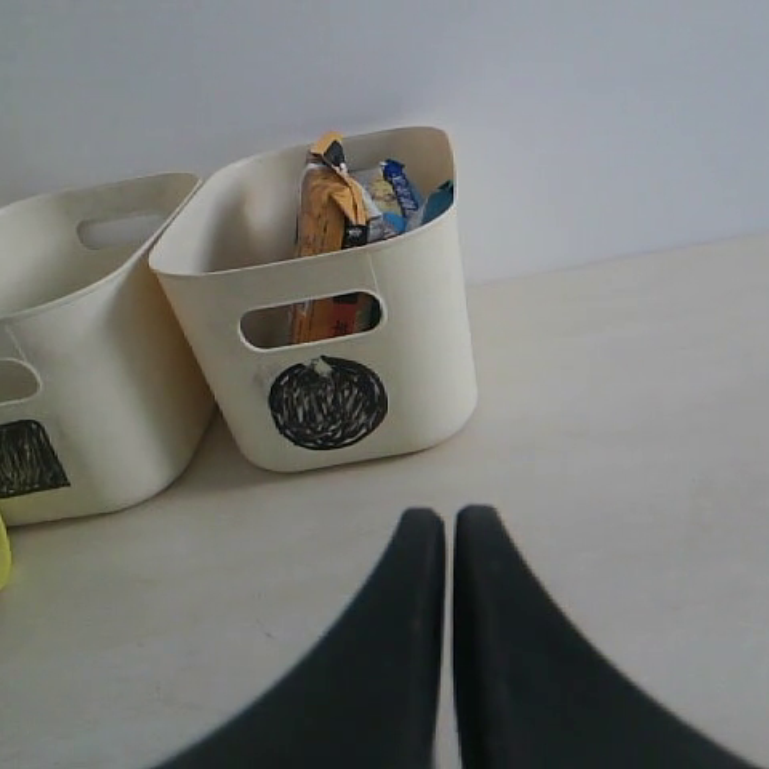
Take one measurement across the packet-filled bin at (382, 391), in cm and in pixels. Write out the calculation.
Physical span ≈ 16.0 cm
Edge pixels: (183, 327), (463, 280)
Span in the image = √((463 − 183)² + (327 − 280)²) = 284 px
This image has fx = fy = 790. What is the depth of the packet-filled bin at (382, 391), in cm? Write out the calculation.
Depth = focal length × physical span / span in the image = 790 × 16.0 / 284 = 44.5 cm
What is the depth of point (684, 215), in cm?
67.3
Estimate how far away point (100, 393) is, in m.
0.45
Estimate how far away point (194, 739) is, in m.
0.34
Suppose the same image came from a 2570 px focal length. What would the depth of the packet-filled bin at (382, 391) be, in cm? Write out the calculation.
Depth = focal length × physical span / span in the image = 2570 × 16.0 / 284 = 144.8 cm
